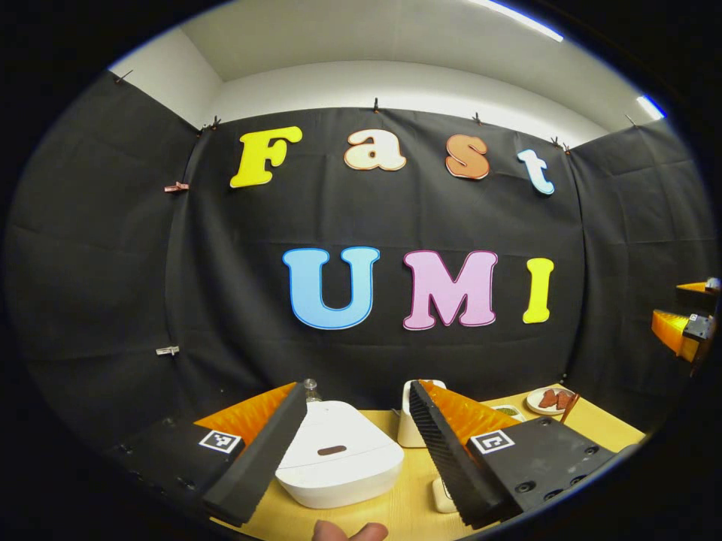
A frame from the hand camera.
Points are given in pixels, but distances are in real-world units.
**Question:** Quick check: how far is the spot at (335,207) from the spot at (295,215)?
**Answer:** Around 0.145 meters, point to point.

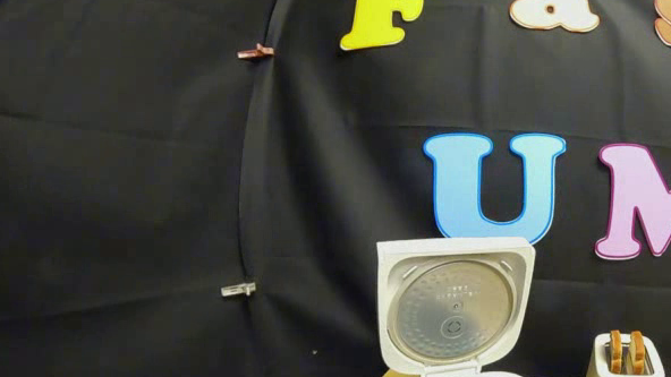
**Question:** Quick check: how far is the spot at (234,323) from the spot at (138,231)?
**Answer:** Around 0.397 meters, point to point.

